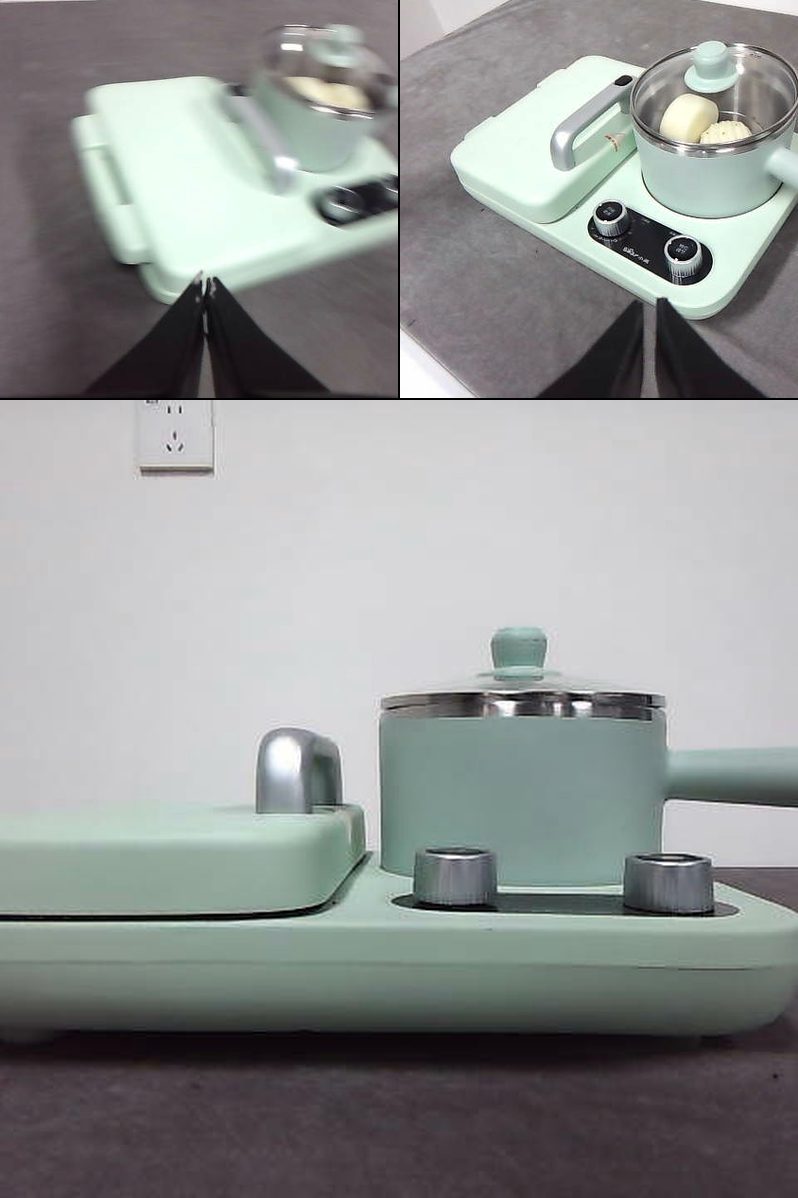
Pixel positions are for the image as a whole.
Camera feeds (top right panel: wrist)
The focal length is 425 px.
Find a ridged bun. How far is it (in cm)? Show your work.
Pixel: (727, 131)
Opposite edges: (701, 135), (748, 128)
Apparent size = √((748 − 701)² + (135 − 128)²) = 48 px
Actual size ≈ 4.5 cm
Distance = focal length × actual size / apparent size = 425 × 4.5 / 48 = 39.8 cm
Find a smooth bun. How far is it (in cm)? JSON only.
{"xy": [687, 116], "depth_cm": 41.4}
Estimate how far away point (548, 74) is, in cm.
74.7
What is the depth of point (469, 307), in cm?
44.6
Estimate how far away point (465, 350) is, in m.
0.415
